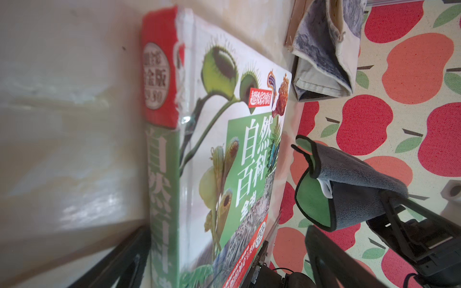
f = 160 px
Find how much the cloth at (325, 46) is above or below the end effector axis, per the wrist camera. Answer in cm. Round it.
up 10 cm
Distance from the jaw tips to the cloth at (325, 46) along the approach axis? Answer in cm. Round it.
approximately 24 cm
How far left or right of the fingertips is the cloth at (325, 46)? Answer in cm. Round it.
right 16 cm
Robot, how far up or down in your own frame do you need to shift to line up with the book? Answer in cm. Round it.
up 7 cm
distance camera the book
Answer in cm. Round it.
approximately 8 cm
